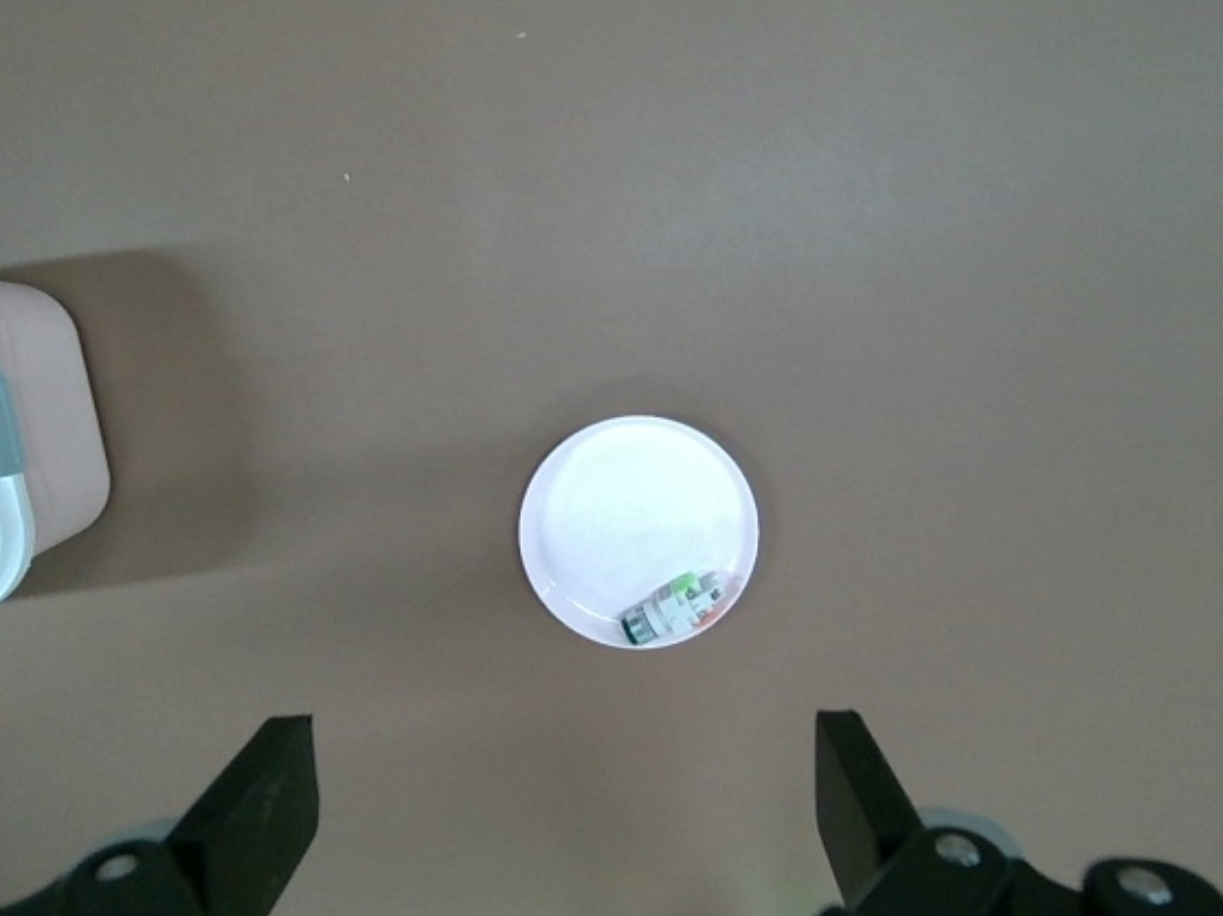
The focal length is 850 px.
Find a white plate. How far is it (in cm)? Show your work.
Location: (640, 501)
Edges: (556, 615), (722, 449)
Apparent size = √((722 − 556)² + (615 − 449)²) = 235 px
True size ≈ 18.3 cm
Distance from the camera = focal length × true size / apparent size = 850 × 18.3 / 235 = 66.2 cm
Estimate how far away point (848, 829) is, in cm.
12.8
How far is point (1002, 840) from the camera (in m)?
0.701
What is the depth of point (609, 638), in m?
0.667
